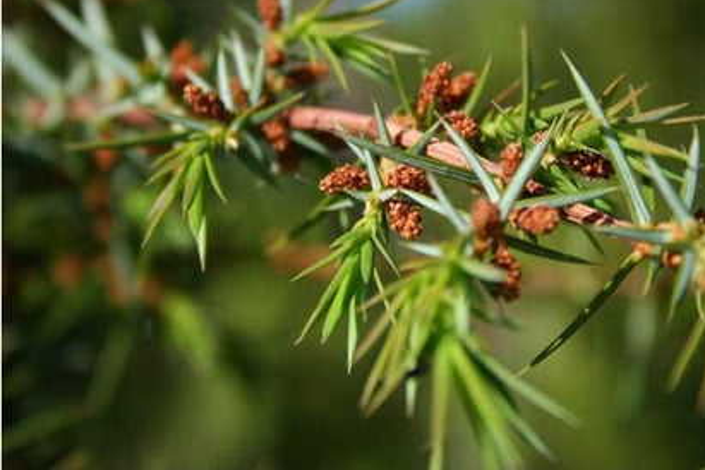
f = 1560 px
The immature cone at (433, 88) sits 0.122 m from the camera.
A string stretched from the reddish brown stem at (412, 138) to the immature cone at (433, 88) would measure 0.005 m.
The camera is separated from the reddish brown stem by 0.119 m.
